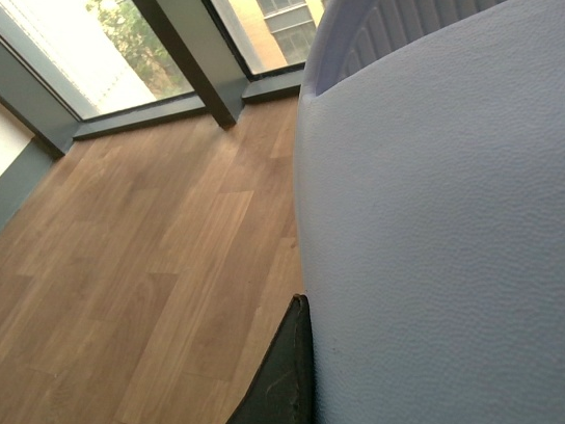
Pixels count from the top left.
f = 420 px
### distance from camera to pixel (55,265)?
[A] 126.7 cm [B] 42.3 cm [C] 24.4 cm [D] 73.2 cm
[A]

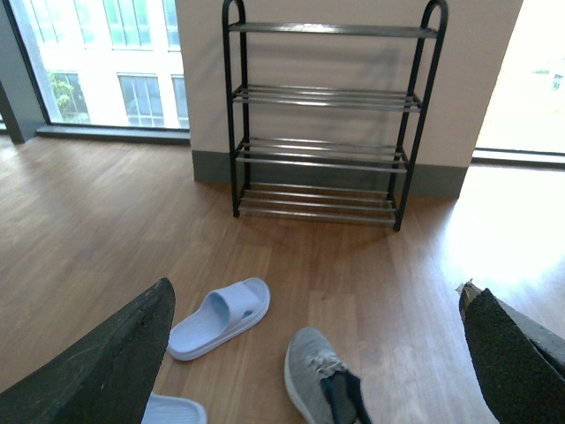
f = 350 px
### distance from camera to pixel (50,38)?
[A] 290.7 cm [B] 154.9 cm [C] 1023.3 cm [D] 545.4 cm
[B]

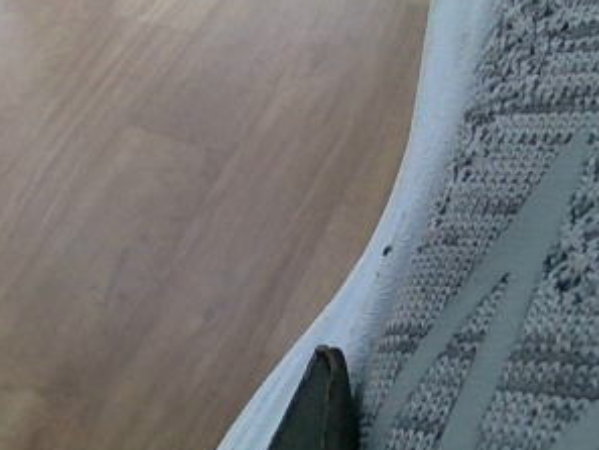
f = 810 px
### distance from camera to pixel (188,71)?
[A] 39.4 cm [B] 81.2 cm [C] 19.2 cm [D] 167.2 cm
[B]

